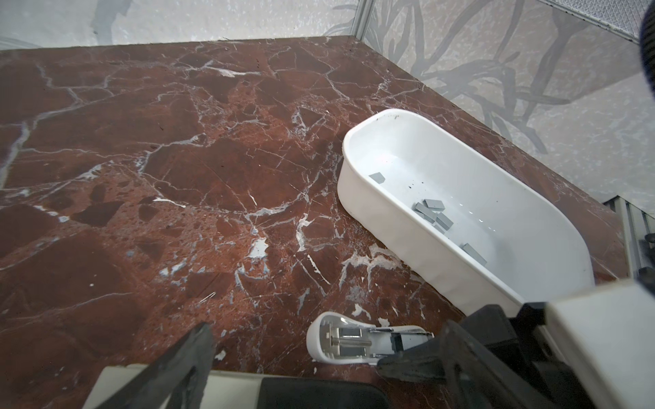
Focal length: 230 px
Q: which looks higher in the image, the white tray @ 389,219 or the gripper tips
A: The white tray @ 389,219
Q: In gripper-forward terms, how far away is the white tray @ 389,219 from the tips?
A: 0.117 m
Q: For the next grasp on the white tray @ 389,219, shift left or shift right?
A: Right
